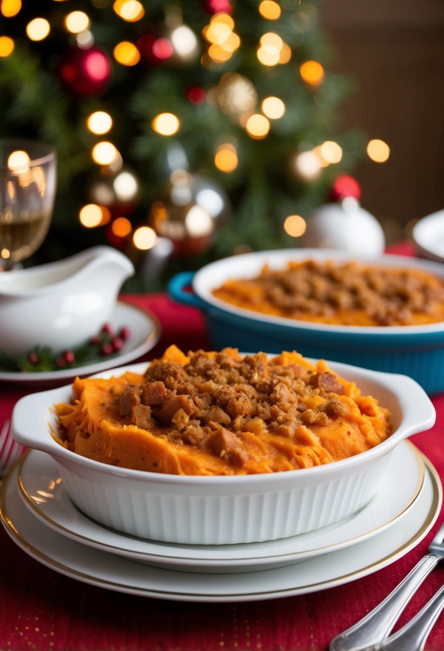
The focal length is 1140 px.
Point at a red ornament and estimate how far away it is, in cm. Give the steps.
Pixel: (85, 71)
Edge pixels: (59, 71), (111, 70)
Span in pixels = √((111 − 59)² + (71 − 70)²) = 52 px
True span ≈ 6.2 cm
Depth = focal length × true span / span in pixels = 1140 × 6.2 / 52 = 135.9 cm
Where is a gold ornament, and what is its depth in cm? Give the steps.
Pixel: (189, 212)
Edge pixels: (175, 256), (202, 174)
Span in pixels = √((202 − 175)² + (256 − 174)²) = 86 px
True span ≈ 11.1 cm
Depth = focal length × true span / span in pixels = 1140 × 11.1 / 86 = 147.1 cm
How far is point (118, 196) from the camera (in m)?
1.448
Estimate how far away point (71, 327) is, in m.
0.970
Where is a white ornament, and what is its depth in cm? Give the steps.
Pixel: (344, 229)
Edge pixels: (307, 222), (384, 235)
Span in pixels = √((384 − 307)² + (235 − 222)²) = 78 px
True span ≈ 8.9 cm
Depth = focal length × true span / span in pixels = 1140 × 8.9 / 78 = 130.1 cm
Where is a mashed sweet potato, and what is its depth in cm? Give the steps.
Pixel: (222, 416)
Edge pixels: (58, 418), (389, 413)
Span in pixels = √((389 − 58)² + (418 − 413)²) = 331 px
True span ≈ 21.4 cm
Depth = focal length × true span / span in pixels = 1140 × 21.4 / 331 = 73.7 cm
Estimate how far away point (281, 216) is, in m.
1.712
